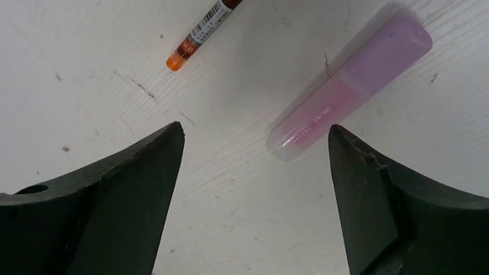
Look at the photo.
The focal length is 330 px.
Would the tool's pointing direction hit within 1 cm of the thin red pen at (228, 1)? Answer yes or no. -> no
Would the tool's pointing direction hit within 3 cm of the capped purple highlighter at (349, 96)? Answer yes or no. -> no
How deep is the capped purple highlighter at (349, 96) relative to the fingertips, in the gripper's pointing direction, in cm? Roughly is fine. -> Something like 4 cm.
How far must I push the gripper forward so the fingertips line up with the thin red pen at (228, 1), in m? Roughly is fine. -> Approximately 0.07 m.
